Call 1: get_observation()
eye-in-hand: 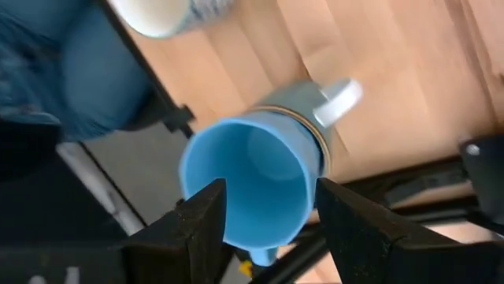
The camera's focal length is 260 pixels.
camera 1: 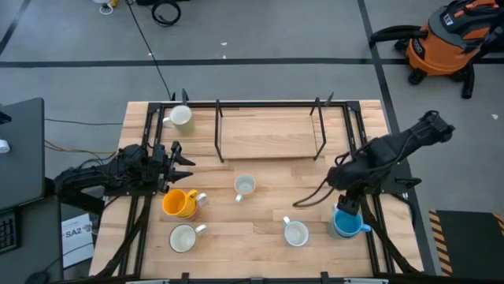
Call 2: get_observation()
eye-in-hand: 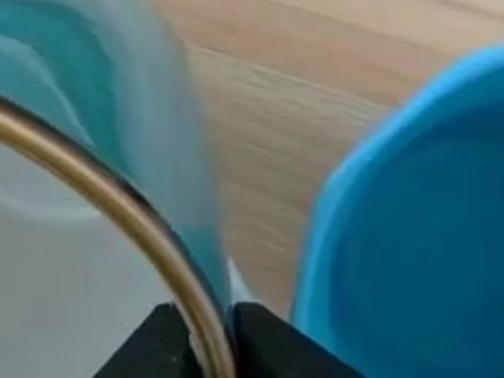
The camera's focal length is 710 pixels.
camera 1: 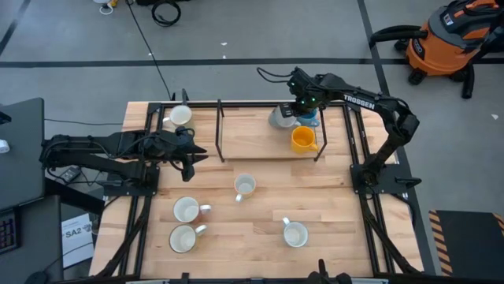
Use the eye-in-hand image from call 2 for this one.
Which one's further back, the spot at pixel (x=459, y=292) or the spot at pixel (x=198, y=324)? the spot at pixel (x=459, y=292)
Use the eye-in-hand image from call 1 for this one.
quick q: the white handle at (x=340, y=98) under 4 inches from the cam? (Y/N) N
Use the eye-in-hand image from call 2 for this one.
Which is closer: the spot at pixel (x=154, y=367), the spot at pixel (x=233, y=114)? the spot at pixel (x=154, y=367)
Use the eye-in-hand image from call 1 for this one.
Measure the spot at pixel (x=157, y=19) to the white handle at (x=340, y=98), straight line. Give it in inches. approx. 6.1 inches
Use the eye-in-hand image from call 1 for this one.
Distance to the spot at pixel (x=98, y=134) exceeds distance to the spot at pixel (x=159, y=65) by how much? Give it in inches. approx. 10.4 inches
